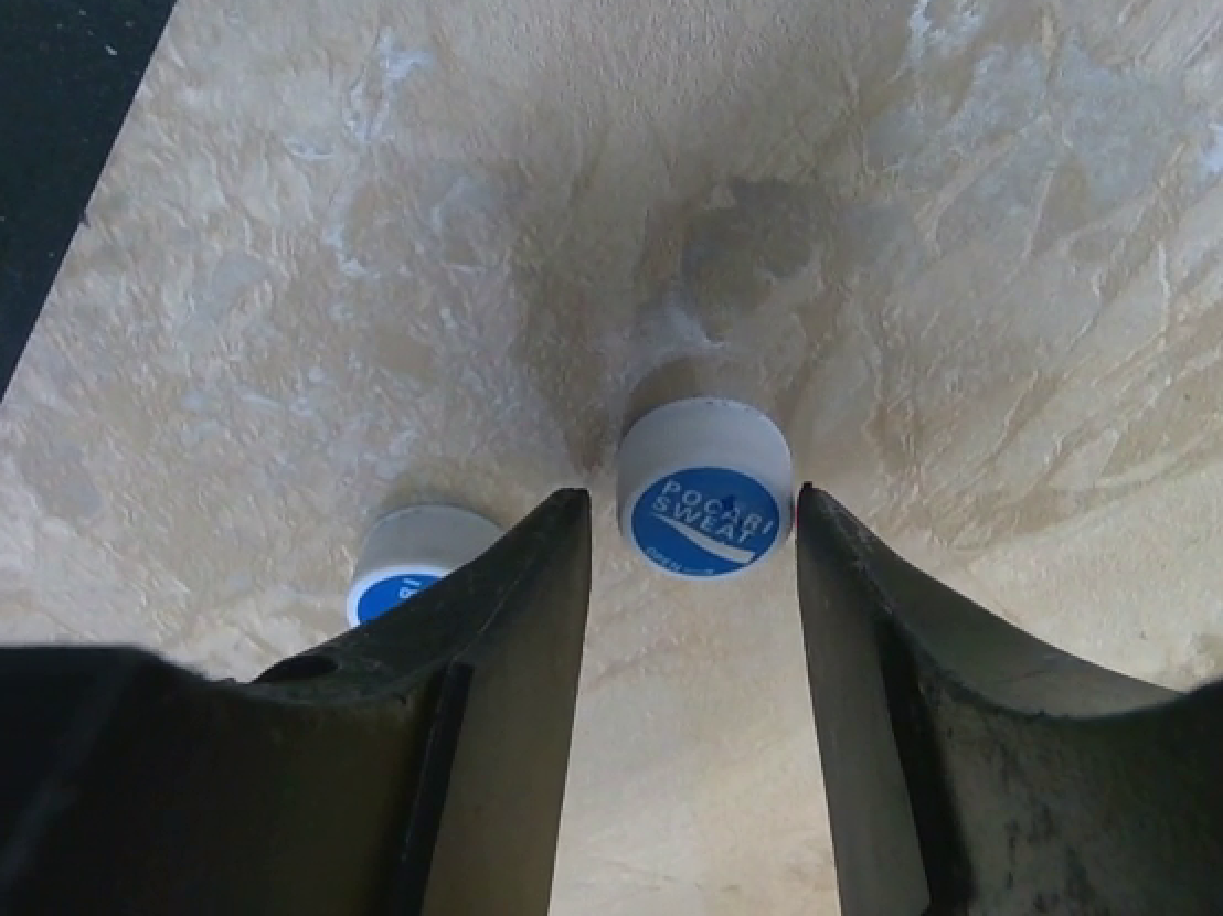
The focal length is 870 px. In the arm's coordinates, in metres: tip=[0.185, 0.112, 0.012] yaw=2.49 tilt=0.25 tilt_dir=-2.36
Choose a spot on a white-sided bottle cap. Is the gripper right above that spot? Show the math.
White-sided bottle cap: pixel (707, 462)
Going straight down, the gripper lands at: (689, 503)
Gap right in the picture ≈ 0.002 m
Gap up in the picture ≈ 0.017 m
Picture right, in the arm's axes = (cos(yaw), sin(yaw)) = (cos(2.49), sin(2.49)) = (-0.795, 0.606)
Picture up, in the arm's axes = (-sin(yaw), cos(yaw)) = (-0.606, -0.795)
Move = gap right * picture right + gap up * picture up = 0.002 * (-0.795, 0.606) + 0.017 * (-0.606, -0.795) = (-0.012, -0.012) m
Target = tip + move = (0.185, 0.112) + (-0.012, -0.012) = (0.173, 0.100) m
Distance to move = sqrt((-0.012)^2 + (-0.012)^2) = 0.017 m
Lined up (within 0.02 m)? 0.017 < 0.02, so yes
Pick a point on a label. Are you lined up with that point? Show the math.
Label: pixel (707, 519)
Going straight down, the gripper lands at: (689, 503)
Gap right in the picture ≈ 0.002 m
Gap up in the picture ≈ 0.007 m
Picture right, in the arm's axes = (cos(yaw), sin(yaw)) = (cos(2.49), sin(2.49)) = (-0.795, 0.606)
Picture up, in the arm's axes = (-sin(yaw), cos(yaw)) = (-0.606, -0.795)
Move = gap right * picture right + gap up * picture up = 0.002 * (-0.795, 0.606) + 0.007 * (-0.606, -0.795) = (-0.006, -0.004) m
Target = tip + move = (0.185, 0.112) + (-0.006, -0.004) = (0.179, 0.108) m
Distance to move = sqrt((-0.006)^2 + (-0.004)^2) = 0.007 m
Lined up (within 0.02 m)? 0.007 < 0.02, so yes
